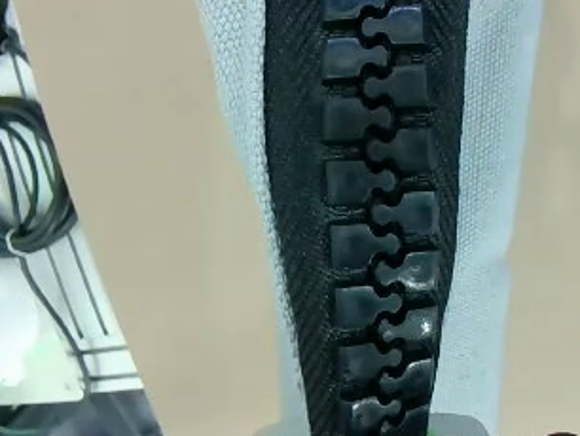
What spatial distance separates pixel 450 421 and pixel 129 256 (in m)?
0.362

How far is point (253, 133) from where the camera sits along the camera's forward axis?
94 millimetres

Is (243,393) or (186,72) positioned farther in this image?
(243,393)

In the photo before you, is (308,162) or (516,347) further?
(516,347)

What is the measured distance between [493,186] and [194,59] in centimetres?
30.9

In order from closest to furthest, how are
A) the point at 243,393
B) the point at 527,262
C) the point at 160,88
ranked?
the point at 527,262, the point at 160,88, the point at 243,393

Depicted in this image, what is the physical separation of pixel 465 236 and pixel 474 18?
1.36 inches

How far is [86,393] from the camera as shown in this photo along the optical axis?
2.178ft

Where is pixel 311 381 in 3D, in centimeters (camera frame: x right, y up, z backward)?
(0.3, -2.3, -9.4)

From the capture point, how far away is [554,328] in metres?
0.383

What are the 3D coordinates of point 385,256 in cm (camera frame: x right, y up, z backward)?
(1.2, -0.5, -8.9)

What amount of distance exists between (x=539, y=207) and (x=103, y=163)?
26.8cm

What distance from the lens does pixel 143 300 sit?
1.495 ft

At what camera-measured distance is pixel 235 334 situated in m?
0.444

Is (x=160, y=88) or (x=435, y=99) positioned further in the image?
(x=160, y=88)

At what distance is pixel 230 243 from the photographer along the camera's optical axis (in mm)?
423

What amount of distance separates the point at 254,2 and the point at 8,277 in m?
0.591

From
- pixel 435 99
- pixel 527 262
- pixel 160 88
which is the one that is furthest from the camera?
pixel 160 88

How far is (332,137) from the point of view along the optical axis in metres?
0.088

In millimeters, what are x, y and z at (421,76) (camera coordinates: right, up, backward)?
(17, 18, -87)

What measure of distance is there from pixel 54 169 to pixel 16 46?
0.116m

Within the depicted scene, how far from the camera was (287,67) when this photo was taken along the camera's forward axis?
0.092 meters

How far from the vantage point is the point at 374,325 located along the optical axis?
9.1cm
